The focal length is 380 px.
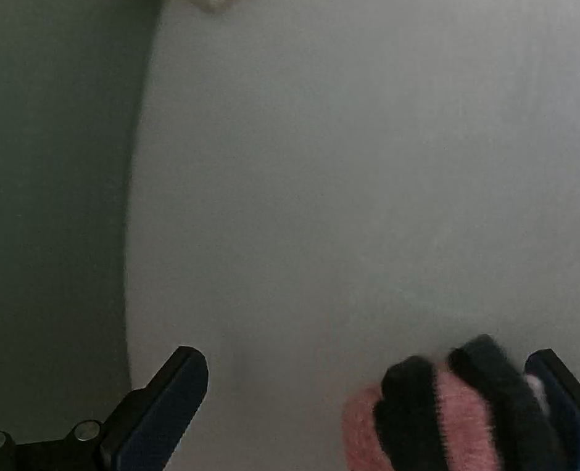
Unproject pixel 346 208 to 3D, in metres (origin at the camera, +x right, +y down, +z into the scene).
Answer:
(0.014, -0.007, 0.096)

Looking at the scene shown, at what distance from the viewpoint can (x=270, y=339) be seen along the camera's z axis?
0.338ft

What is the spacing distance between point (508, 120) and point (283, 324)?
0.082m

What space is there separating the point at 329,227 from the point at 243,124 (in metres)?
0.037

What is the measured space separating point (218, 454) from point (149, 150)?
9.9cm

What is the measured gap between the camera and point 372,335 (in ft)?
0.316

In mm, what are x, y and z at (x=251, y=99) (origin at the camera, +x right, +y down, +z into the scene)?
(-12, -37, 101)

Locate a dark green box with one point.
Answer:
(14, 190)

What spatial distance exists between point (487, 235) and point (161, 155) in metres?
0.094

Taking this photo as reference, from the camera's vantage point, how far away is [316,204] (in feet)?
0.321

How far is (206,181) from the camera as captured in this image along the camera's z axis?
105 millimetres

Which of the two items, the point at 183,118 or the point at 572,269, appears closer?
the point at 572,269

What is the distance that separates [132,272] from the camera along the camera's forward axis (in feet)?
0.371

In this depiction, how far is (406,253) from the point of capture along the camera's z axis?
0.093 metres

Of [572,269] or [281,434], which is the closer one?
[572,269]

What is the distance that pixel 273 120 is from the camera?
0.099 meters

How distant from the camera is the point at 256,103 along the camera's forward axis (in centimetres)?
10.0
